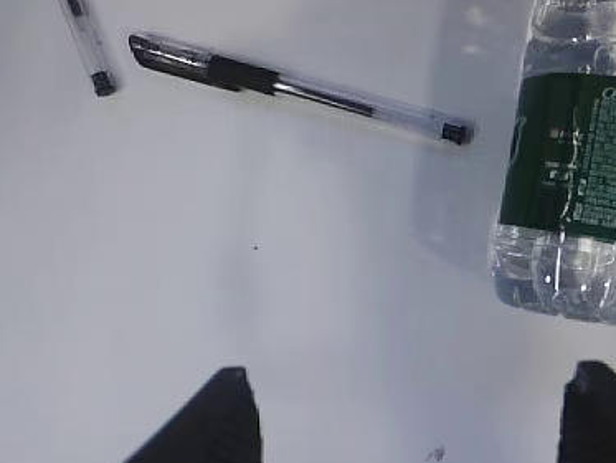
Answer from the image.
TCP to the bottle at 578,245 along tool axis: 14.0 centimeters
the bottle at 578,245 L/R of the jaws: right
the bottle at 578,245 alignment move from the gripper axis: right: 6.1 centimeters, then down: 4.6 centimeters
